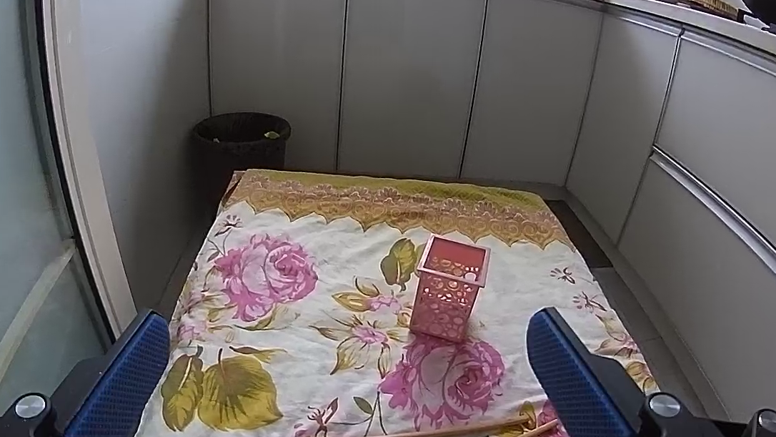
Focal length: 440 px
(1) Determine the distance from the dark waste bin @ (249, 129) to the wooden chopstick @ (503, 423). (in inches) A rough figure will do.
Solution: That's roughly 41 inches.
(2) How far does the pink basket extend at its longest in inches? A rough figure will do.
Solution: Roughly 5 inches.
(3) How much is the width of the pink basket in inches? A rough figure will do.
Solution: My estimate is 3 inches.
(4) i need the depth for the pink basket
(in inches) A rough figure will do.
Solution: Somewhere near 19 inches.
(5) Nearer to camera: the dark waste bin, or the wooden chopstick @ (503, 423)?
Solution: The wooden chopstick is in front.
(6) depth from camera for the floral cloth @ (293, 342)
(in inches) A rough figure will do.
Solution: The depth is 19 inches.
